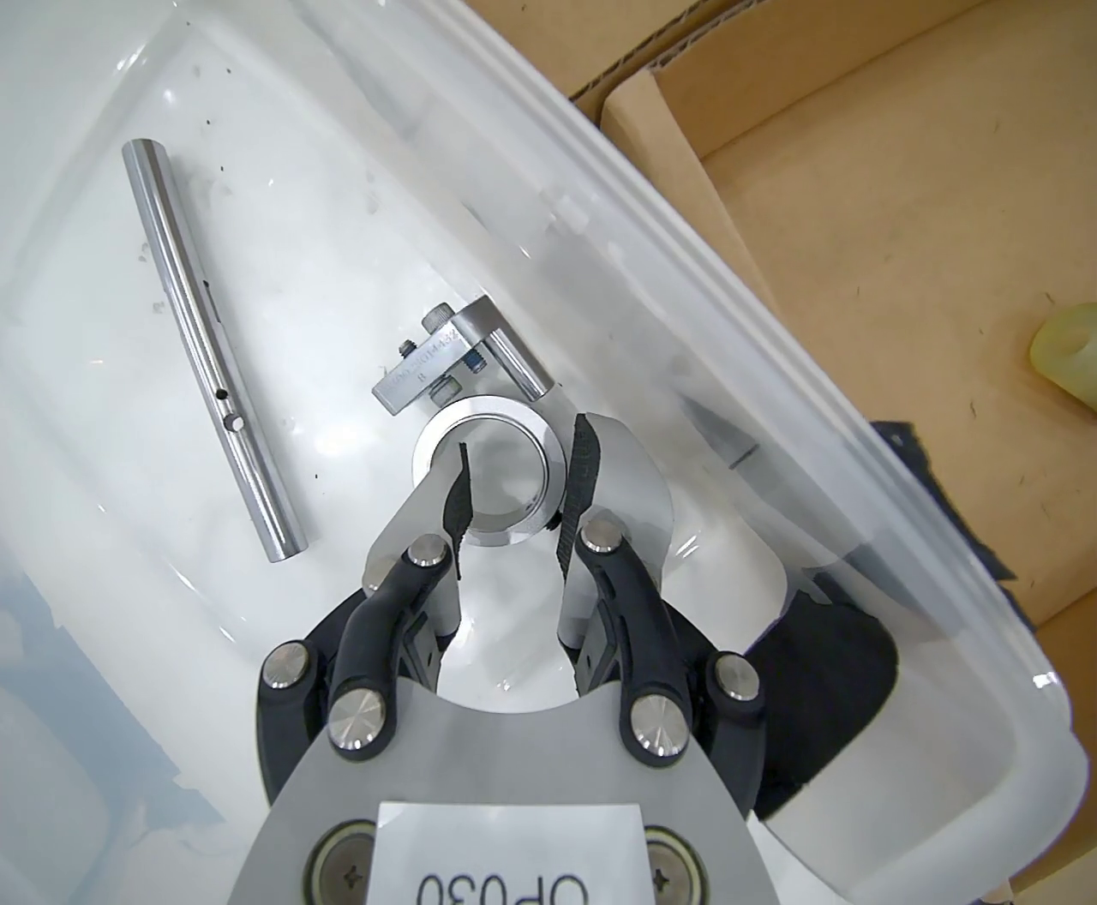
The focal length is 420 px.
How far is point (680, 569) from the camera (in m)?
0.14
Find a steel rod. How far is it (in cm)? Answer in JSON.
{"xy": [210, 341], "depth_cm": 14.3}
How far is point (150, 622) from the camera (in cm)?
17.7
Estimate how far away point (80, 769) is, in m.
0.21
